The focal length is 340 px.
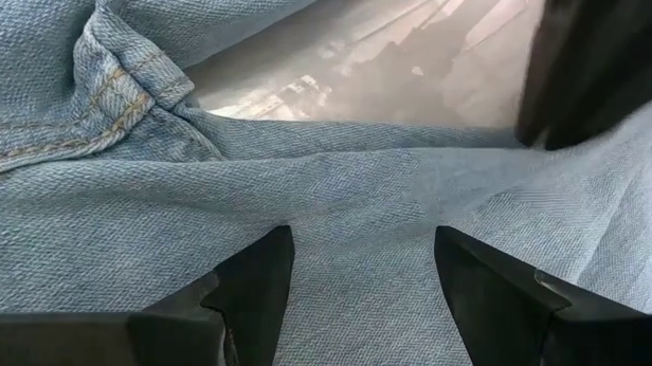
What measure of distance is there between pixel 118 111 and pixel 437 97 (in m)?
0.123

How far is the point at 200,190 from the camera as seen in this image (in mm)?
107

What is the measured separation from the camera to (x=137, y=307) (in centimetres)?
9.9

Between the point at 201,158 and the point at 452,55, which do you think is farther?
the point at 452,55

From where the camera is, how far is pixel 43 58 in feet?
0.336

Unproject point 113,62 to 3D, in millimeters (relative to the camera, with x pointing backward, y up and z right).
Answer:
(-103, 36, -64)

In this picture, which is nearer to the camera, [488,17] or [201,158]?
[201,158]

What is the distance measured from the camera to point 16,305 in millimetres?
91

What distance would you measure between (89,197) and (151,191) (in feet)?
0.057

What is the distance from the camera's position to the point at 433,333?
121 millimetres

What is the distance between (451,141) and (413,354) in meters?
0.083

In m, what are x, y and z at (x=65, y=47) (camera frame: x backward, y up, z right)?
(-0.105, 0.042, -0.080)

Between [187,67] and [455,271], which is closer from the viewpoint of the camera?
[455,271]

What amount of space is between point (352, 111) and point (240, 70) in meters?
0.047

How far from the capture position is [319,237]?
0.119 m

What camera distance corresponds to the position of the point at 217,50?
0.123 metres

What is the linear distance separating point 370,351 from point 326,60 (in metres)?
0.113

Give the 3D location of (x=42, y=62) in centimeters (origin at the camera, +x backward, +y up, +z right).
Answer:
(-10.3, 3.6, -8.5)

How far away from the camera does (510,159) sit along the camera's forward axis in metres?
0.136

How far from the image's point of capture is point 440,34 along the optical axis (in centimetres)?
15.9

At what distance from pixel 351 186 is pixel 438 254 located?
0.119 feet
